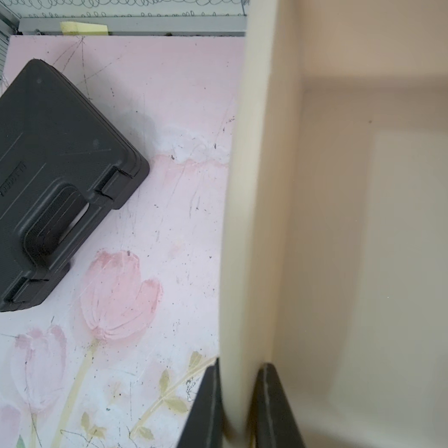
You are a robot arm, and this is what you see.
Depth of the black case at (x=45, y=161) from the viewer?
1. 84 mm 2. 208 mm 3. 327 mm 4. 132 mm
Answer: 3. 327 mm
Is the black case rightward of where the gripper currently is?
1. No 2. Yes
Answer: 1. No
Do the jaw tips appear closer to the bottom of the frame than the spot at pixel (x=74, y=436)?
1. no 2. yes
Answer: 1. no
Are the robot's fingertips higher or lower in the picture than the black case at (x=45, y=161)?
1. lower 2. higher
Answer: 1. lower
